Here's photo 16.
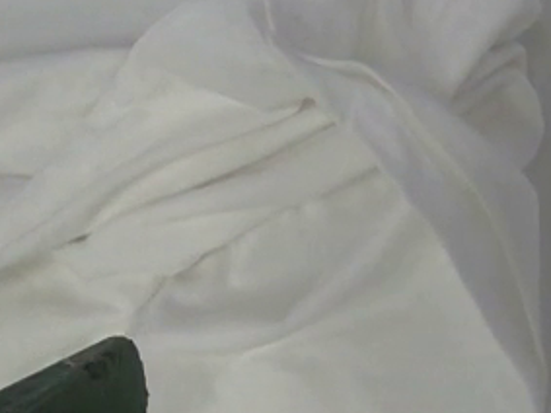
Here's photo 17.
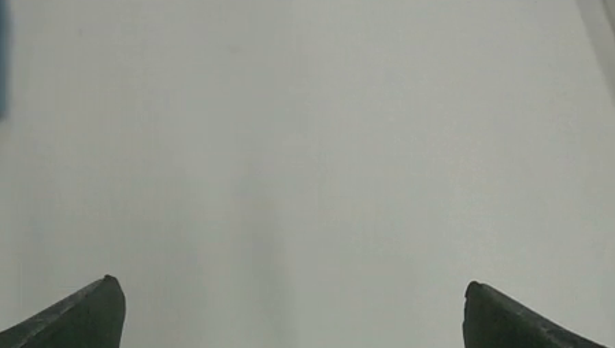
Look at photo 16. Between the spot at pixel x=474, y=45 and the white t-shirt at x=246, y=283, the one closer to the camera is the spot at pixel x=474, y=45.
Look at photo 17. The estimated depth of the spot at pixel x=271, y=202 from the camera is 407 millimetres.
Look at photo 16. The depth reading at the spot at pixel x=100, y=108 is 325 millimetres.
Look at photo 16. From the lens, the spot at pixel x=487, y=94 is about 231 millimetres away.
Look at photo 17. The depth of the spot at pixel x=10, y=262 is 321 millimetres.
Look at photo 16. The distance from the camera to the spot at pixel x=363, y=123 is 220 millimetres.
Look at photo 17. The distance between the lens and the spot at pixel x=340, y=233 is 421 millimetres.
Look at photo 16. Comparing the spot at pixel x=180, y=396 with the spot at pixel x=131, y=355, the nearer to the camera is the spot at pixel x=131, y=355.
